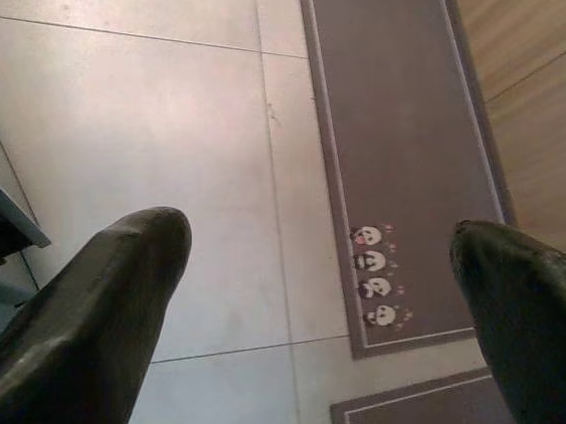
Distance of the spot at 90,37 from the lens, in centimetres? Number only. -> 73.7
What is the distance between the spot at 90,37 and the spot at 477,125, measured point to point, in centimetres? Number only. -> 86.5
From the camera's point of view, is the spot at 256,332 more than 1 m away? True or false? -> false
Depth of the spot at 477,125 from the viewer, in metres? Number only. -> 0.971
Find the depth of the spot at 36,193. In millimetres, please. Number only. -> 638
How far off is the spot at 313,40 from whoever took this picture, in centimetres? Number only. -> 89.1
